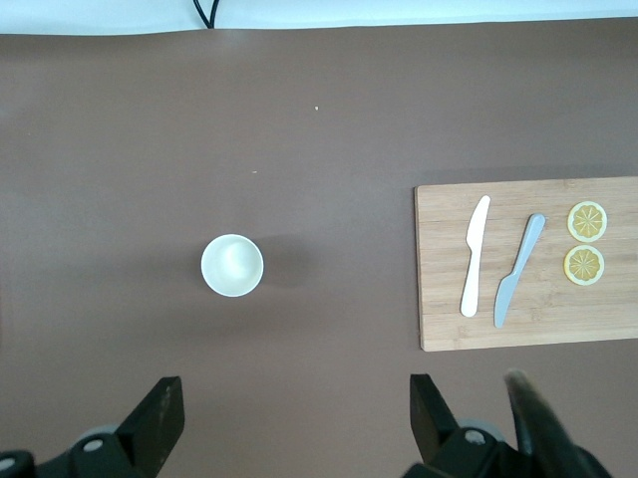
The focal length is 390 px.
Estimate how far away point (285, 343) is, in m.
0.556
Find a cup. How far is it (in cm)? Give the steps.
Pixel: (231, 259)
Opposite edges: (232, 234), (232, 296)
Apparent size = 296 - 234 = 62 px
True size ~ 8.0 cm
Distance = focal length * true size / apparent size = 390 * 8.0 / 62 = 50.3 cm
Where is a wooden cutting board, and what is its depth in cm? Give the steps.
Pixel: (552, 311)
Opposite edges: (525, 182), (533, 344)
Apparent size = sqrt((533 - 525)**2 + (344 - 182)**2) = 162 px
True size ~ 23.5 cm
Distance = focal length * true size / apparent size = 390 * 23.5 / 162 = 56.6 cm
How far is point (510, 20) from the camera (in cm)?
55.2
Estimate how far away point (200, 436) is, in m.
0.556
